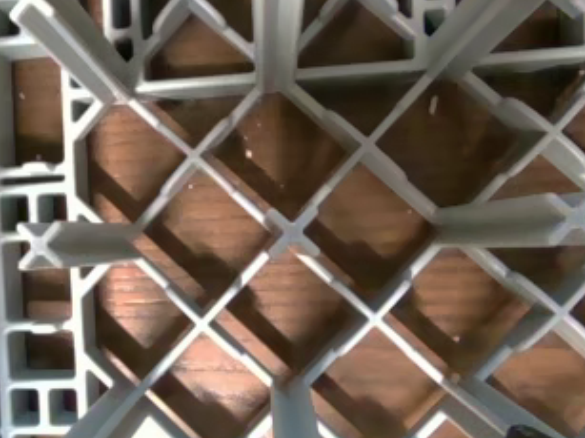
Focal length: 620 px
(1) How far into the scene is pixel [117, 119], counting from the camera? Report lengths in cm.
Solution: That's 21.9 centimetres.
(2) Guess how far pixel [199, 246] is from the lens. Report lengths in cm.
Solution: 21.9 centimetres or so.
(3) What's the straight distance from pixel [71, 132] over to pixel [530, 29]? Report lengths in cm.
Solution: 15.5 centimetres
(4) Depth estimate for pixel [448, 307], please. Report lengths in cm.
Solution: 22.2 centimetres or so.
(5) does pixel [155, 408] sit further than 50 centimetres away from the lens
Solution: Nope.
(6) From this vantage point, how far off is pixel [71, 132]? Report lengths in cm.
Solution: Roughly 20.0 centimetres.
